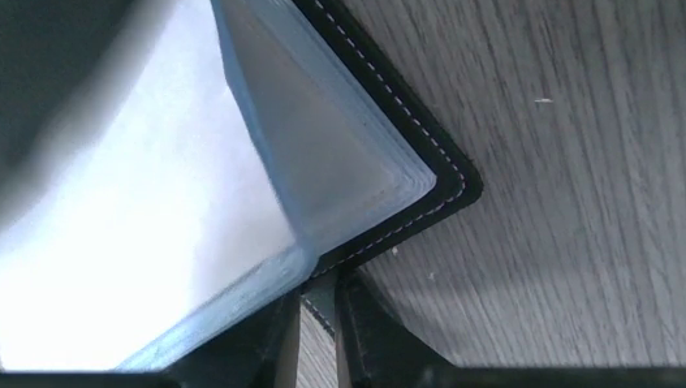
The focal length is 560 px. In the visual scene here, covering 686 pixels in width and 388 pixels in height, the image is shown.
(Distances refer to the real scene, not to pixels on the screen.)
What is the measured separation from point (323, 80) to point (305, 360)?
3.76 inches

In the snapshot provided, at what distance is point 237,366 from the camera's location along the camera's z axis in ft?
0.262

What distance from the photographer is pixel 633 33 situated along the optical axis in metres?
0.102

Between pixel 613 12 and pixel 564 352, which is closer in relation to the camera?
pixel 613 12

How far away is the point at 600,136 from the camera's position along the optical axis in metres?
0.114

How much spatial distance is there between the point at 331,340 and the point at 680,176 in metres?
0.098

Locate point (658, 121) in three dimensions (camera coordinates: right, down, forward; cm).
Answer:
(6.1, -1.4, 11.1)

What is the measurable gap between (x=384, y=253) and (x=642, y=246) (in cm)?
5.8

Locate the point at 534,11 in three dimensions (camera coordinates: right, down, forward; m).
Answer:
(0.034, -0.033, 0.103)

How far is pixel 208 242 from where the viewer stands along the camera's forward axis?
128 mm

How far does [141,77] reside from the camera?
11.1 cm

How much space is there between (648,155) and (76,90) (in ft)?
0.378

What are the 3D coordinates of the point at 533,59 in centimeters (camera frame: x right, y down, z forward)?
(3.6, -2.5, 10.8)

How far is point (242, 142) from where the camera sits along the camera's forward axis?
0.374 ft

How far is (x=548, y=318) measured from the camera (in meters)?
0.145

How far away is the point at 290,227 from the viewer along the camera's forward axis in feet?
0.406

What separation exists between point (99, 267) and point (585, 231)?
0.376 feet

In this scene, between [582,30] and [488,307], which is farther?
[488,307]

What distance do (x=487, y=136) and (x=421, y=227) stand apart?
2.6 cm

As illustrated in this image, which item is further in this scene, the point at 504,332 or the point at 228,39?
the point at 504,332

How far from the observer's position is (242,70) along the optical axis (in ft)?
0.356
